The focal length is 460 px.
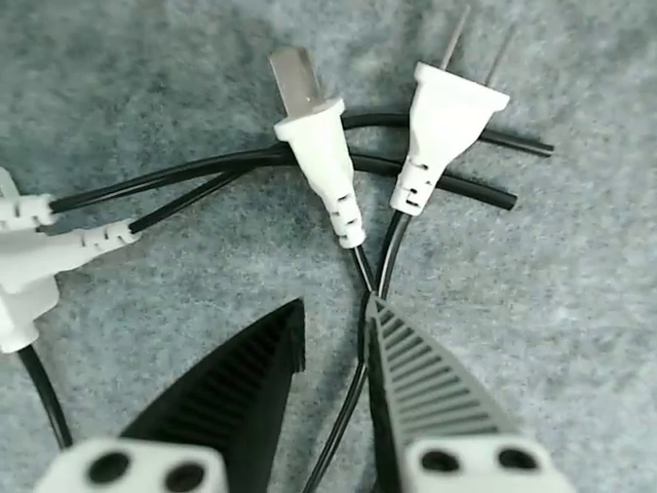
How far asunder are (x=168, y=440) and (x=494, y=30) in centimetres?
12.2

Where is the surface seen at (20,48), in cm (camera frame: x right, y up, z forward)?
(-8.9, 5.8, 13.3)

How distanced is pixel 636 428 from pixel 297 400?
0.365 ft

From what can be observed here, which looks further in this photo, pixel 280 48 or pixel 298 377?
pixel 298 377

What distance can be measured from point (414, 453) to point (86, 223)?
0.403 ft

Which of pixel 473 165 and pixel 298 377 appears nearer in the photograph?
pixel 473 165

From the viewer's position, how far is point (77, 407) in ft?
0.55

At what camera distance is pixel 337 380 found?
155 millimetres

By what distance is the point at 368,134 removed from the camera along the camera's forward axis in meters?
0.13

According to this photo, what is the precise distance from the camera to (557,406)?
150 mm

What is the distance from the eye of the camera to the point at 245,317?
0.15 meters

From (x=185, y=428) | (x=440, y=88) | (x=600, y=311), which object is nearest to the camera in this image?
(x=185, y=428)

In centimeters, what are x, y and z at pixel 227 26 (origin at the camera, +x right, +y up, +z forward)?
(-2.7, 6.0, 12.7)

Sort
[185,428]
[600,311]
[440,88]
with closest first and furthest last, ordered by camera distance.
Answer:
[185,428]
[440,88]
[600,311]

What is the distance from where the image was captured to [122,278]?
151 millimetres

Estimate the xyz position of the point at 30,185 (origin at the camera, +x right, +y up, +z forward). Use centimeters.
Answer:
(-9.3, 2.0, 14.5)

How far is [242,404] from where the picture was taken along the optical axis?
91 millimetres

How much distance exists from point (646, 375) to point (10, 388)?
0.712 ft

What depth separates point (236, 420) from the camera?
8.7 cm

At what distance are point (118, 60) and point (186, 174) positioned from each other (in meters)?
0.04

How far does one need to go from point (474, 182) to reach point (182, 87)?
0.09m

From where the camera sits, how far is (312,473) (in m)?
0.16
